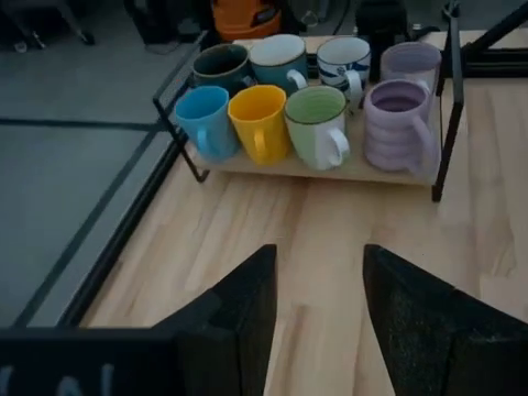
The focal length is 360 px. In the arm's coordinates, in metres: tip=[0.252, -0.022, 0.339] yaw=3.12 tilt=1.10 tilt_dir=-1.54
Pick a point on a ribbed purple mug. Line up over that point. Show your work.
Ribbed purple mug: pixel (398, 138)
Going straight down, the gripper lands: below the picture
Offset right in the picture: about 0.105 m
Offset up in the picture: about 0.320 m
Picture right, in the arm's axes = (cos(yaw), sin(yaw)) = (cos(3.12), sin(3.12)) = (-1.000, 0.022)
Picture up, in the arm's axes = (-sin(yaw), cos(yaw)) = (-0.022, -1.000)
Move = offset right * picture right + offset up * picture up = 0.105 * (-1.000, 0.022) + 0.320 * (-0.022, -1.000) = (-0.112, -0.318) m
New position = tip + move = (0.252, -0.022) + (-0.112, -0.318) = (0.140, -0.340) m
Distance to move = sqrt((-0.112)^2 + (-0.318)^2) = 0.337 m
Lined up before the move (within 0.02 m)? 0.337 >= 0.02, so no
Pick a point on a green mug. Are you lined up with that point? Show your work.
Green mug: pixel (316, 106)
Going straight down, the gripper lands: below the picture
Offset right in the picture: about 0.002 m
Offset up in the picture: about 0.389 m
Picture right, in the arm's axes = (cos(yaw), sin(yaw)) = (cos(3.12), sin(3.12)) = (-1.000, 0.022)
Picture up, in the arm's axes = (-sin(yaw), cos(yaw)) = (-0.022, -1.000)
Move = offset right * picture right + offset up * picture up = 0.002 * (-1.000, 0.022) + 0.389 * (-0.022, -1.000) = (-0.011, -0.389) m
New position = tip + move = (0.252, -0.022) + (-0.011, -0.389) = (0.241, -0.411) m
Distance to move = sqrt((-0.011)^2 + (-0.389)^2) = 0.389 m
Lined up (within 0.02 m)? 0.389 >= 0.02, so no
